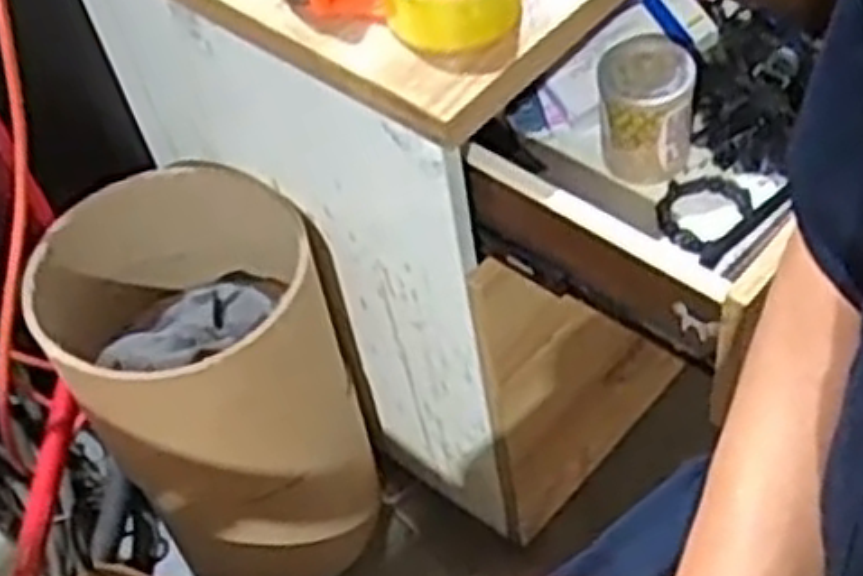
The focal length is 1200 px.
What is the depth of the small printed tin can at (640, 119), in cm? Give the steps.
Opposite edges: (646, 33), (646, 187)
Physical size ~ 11.0 cm
Size in the image = 187 - 33 = 154 px
Distance = focal length * physical size / size in the image = 1200 * 11.0 / 154 = 85.7 cm
